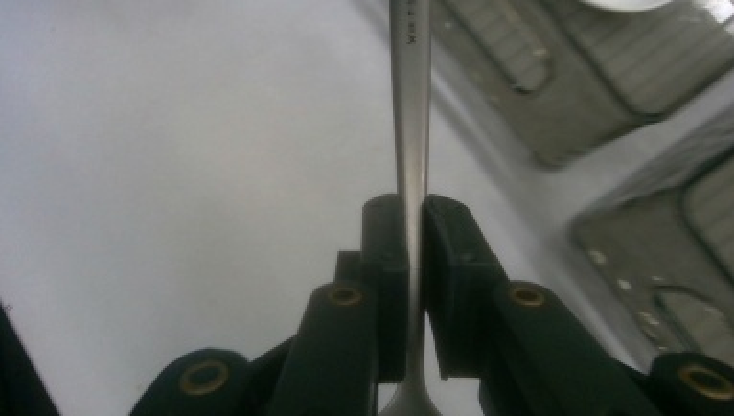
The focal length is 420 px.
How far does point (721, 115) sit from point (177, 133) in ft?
0.883

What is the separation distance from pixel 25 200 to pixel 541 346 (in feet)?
0.797

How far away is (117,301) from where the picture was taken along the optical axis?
0.652 feet

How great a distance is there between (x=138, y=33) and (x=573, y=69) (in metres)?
0.210

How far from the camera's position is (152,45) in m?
0.216

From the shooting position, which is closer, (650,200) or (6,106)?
(650,200)

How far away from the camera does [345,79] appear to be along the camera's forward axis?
0.695 ft

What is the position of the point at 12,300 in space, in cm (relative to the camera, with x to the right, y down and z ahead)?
(-16.7, 4.3, 20.0)

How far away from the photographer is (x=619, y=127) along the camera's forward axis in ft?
0.463

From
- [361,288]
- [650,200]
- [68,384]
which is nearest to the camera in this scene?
[361,288]

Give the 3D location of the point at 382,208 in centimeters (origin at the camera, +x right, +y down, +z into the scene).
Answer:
(0.3, 0.0, 9.0)

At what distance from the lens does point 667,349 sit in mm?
180

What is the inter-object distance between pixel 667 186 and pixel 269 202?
0.163 metres

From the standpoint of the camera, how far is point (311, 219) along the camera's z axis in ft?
0.665

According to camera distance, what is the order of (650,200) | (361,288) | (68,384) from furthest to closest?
(68,384) > (650,200) > (361,288)

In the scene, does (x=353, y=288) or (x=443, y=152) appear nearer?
(x=353, y=288)

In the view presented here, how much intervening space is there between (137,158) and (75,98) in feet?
0.152

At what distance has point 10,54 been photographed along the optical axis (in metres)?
0.216

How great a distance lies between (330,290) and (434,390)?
0.469 feet

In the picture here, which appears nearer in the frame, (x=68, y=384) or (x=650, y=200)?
(x=650, y=200)

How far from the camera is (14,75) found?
0.703 feet

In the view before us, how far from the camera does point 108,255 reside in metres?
0.202

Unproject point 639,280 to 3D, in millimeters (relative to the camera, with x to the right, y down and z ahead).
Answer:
(111, 30, 167)
